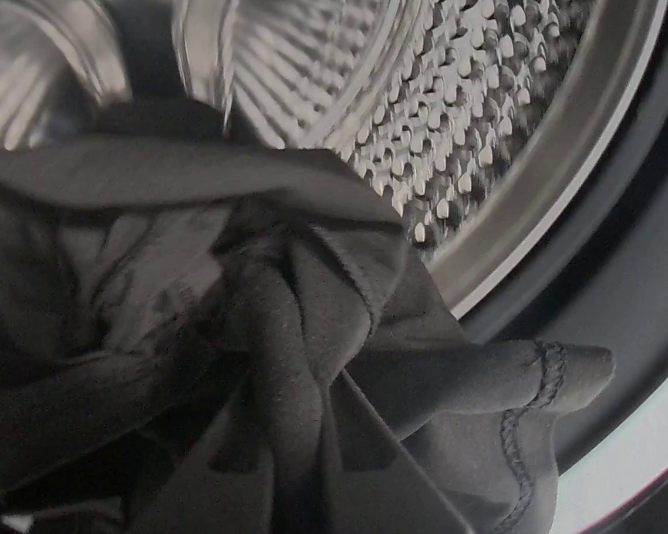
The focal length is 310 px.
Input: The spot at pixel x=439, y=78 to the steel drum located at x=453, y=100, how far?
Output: 1.1 inches
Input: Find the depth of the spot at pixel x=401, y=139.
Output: 10.9 inches
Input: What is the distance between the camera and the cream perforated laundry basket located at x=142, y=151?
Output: Not in this picture
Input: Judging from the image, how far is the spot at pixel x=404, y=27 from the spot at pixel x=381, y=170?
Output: 6.0 inches
